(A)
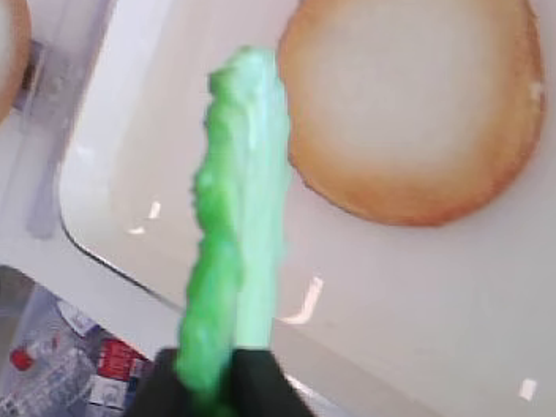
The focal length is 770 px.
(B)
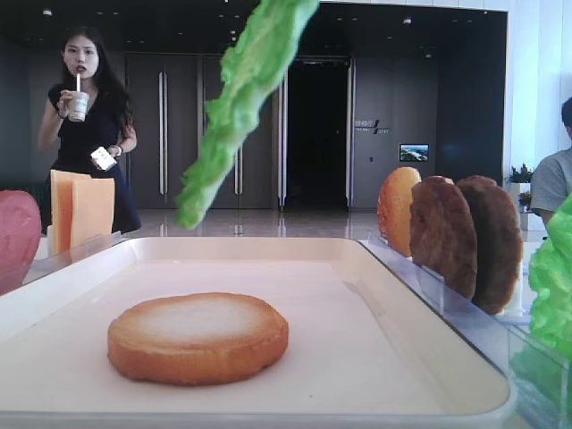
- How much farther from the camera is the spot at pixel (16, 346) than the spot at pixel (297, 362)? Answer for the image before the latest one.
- 838 mm
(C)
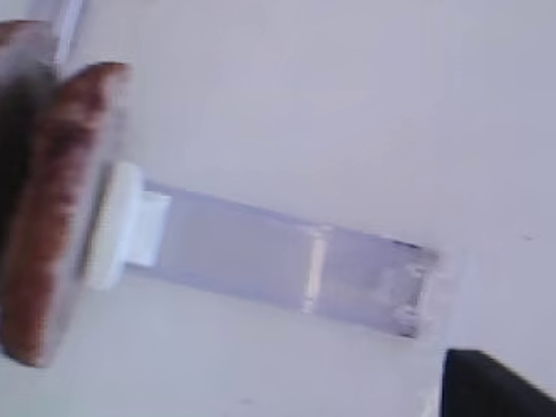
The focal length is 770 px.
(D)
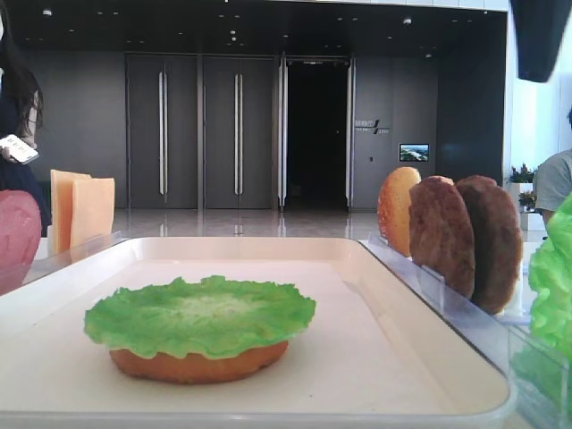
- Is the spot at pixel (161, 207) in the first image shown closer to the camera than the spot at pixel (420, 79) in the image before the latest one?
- Nope
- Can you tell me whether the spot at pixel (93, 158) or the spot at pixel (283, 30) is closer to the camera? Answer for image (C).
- The spot at pixel (93, 158)
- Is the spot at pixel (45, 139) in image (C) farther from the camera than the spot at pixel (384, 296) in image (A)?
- Nope
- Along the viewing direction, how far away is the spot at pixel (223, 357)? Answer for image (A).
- 105 mm
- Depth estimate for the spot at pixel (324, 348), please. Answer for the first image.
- 296 mm
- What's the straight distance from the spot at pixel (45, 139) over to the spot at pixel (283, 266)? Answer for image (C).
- 123 mm
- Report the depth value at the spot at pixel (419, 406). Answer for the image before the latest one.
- 291 mm
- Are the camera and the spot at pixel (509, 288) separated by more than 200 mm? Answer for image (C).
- Yep
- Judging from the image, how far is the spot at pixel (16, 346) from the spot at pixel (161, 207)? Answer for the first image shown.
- 882 mm
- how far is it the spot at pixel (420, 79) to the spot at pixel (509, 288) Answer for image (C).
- 84 mm
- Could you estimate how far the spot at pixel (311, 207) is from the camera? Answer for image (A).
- 302 mm
